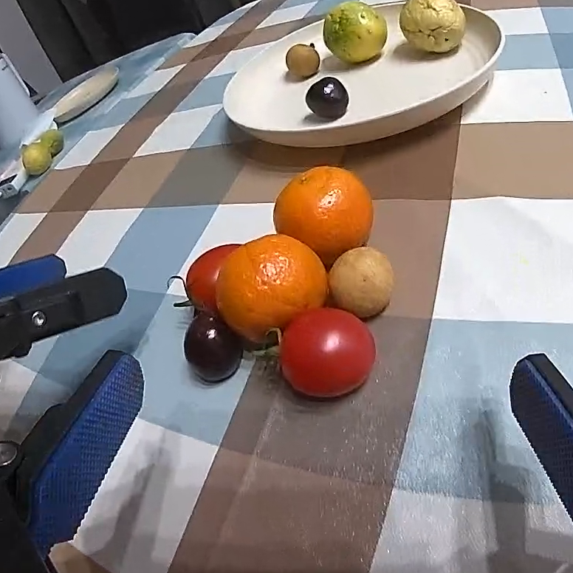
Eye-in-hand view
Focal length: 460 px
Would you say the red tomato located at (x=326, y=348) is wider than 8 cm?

No.

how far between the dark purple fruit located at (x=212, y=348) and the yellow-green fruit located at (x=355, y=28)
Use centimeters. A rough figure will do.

25 cm.

